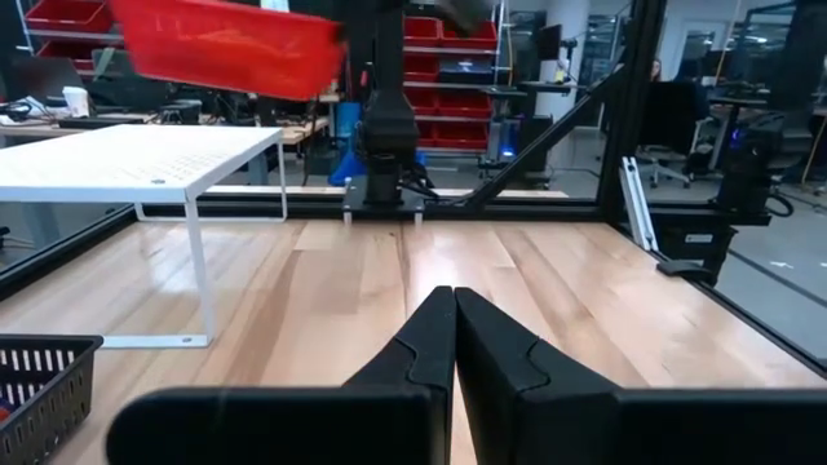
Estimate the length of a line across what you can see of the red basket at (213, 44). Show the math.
Physical size ≈ 15.2 cm
Edge pixels: (122, 29), (341, 64)
Size in the image = √((341 − 122)² + (64 − 29)²) = 222 px
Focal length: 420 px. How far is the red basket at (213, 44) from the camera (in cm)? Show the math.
Depth = focal length × physical size / size in the image = 420 × 15.2 / 222 = 28.8 cm
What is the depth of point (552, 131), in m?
0.643
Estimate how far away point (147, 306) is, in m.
0.399
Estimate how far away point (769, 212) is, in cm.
70.0
